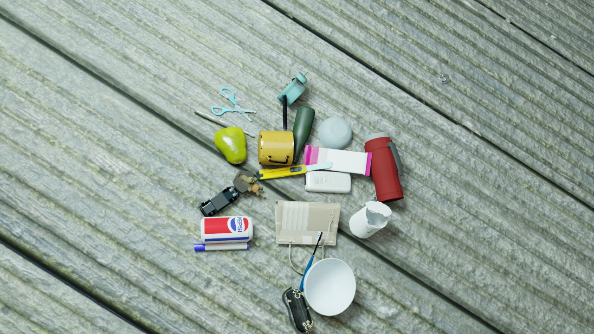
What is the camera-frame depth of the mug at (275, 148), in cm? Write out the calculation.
Edge pixels: (257, 147), (293, 147)
Physical size parallel to the image plane ~ 10.1 cm
Apparent size = 293 - 257 = 36 px
Focal length ~ 430 px
Distance = focal length * physical size / apparent size = 430 * 10.1 / 36 = 120.6 cm
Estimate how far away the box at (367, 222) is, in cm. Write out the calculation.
Edge pixels: (353, 234), (386, 204)
Physical size parallel to the image plane ~ 12.2 cm
Apparent size = sqrt((386 - 353)**2 + (234 - 204)**2) = 45 px
Distance = focal length * physical size / apparent size = 430 * 12.2 / 45 = 116.6 cm
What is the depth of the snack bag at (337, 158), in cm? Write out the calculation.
Edge pixels: (303, 156), (370, 165)
Physical size parallel to the image plane ~ 19.8 cm
Apparent size = sqrt((370 - 303)**2 + (165 - 156)**2) = 68 px
Distance = focal length * physical size / apparent size = 430 * 19.8 / 68 = 125.2 cm
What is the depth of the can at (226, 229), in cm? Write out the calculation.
Edge pixels: (200, 230), (253, 228)
Physical size parallel to the image plane ~ 13.8 cm
Apparent size = sqrt((253 - 200)**2 + (230 - 228)**2) = 53 px
Distance = focal length * physical size / apparent size = 430 * 13.8 / 53 = 112.0 cm
